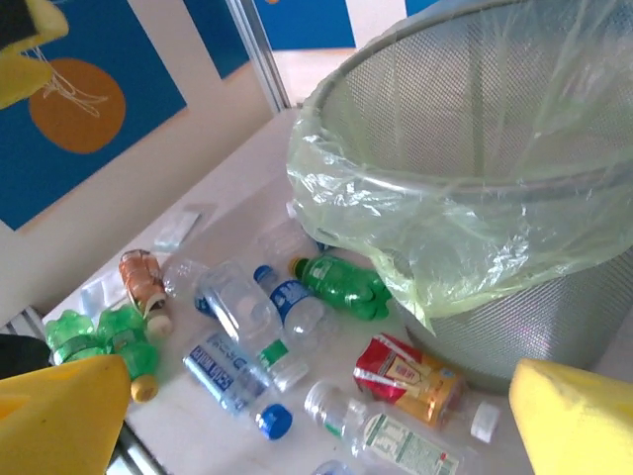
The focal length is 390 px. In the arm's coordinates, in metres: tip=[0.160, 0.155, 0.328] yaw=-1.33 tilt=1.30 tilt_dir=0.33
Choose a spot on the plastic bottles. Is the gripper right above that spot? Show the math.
Plastic bottles: pixel (237, 307)
Where the gripper would land: below the image
Error right in the image ≈ -0.171 m
Error up in the image ≈ 0.229 m
Image right, in the arm's axes = (cos(yaw), sin(yaw)) = (cos(-1.33), sin(-1.33)) = (0.238, -0.971)
Image up, in the arm's axes = (-sin(yaw), cos(yaw)) = (0.971, 0.238)
Move = error right × image right + error up × image up = -0.171 × (0.238, -0.971) + 0.229 × (0.971, 0.238) = (0.182, 0.221) m
New position = tip + move = (0.160, 0.155) + (0.182, 0.221) = (0.342, 0.376) m
Length of the move = √(0.182² + 0.221²) = 0.286 m
Lined up (within 0.02 m)? 0.286 ≥ 0.02, so no
